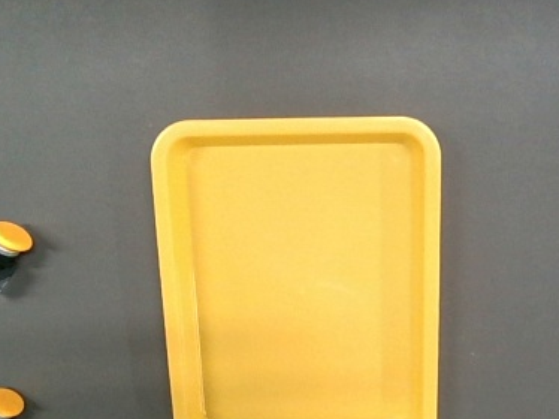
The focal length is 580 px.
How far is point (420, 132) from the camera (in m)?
0.519
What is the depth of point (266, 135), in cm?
52.5
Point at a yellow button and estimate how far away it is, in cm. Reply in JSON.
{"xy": [8, 235], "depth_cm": 54.7}
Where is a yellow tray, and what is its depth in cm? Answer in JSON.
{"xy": [296, 225], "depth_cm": 56.6}
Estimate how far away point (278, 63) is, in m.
0.537
